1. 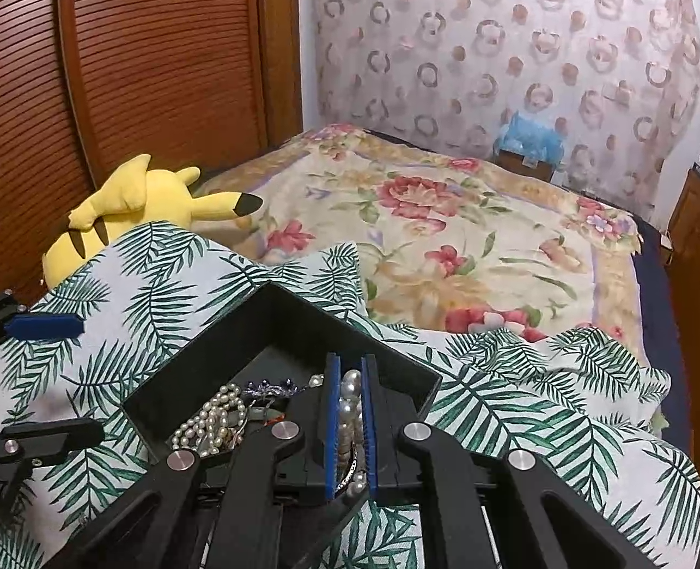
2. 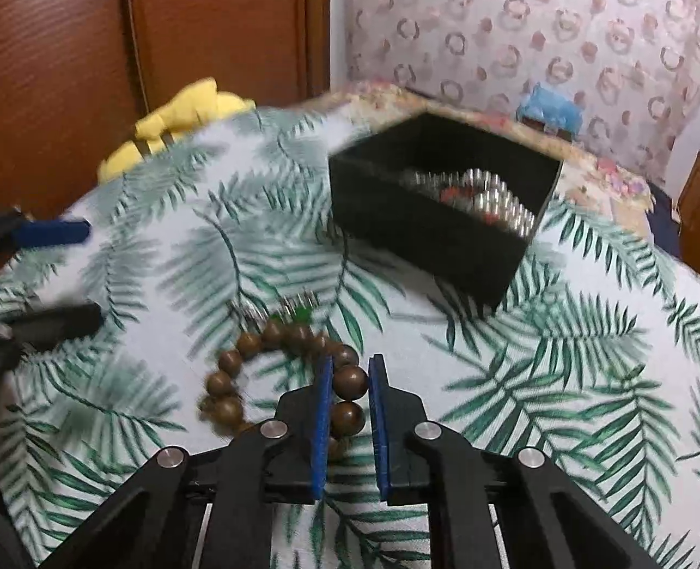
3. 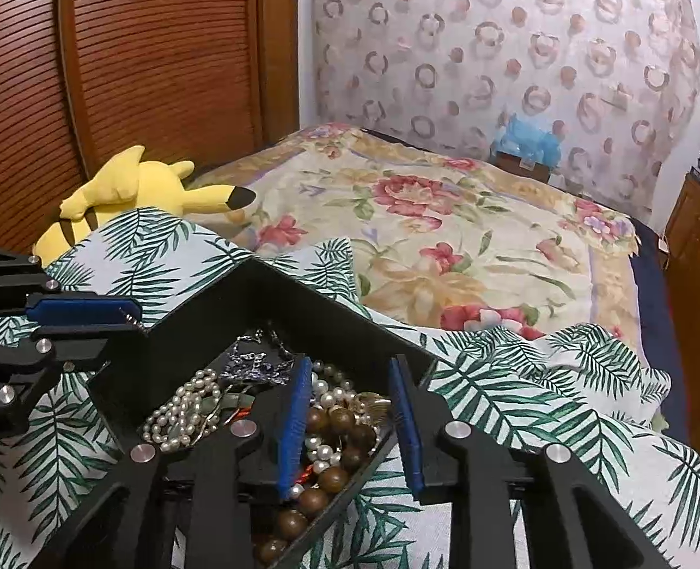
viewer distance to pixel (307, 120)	219.6 cm.
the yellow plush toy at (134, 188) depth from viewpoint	55.6 cm.
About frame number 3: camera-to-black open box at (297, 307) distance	18.9 cm.
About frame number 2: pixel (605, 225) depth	24.5 cm.
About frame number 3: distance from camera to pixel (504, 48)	131.5 cm.
